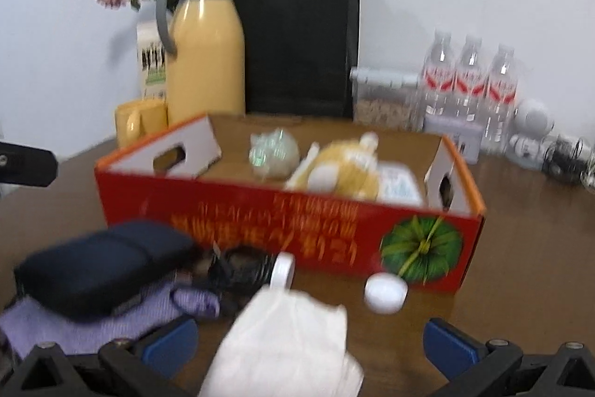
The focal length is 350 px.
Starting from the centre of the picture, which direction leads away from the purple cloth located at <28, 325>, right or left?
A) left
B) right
B)
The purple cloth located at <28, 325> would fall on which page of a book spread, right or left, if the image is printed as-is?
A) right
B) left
B)
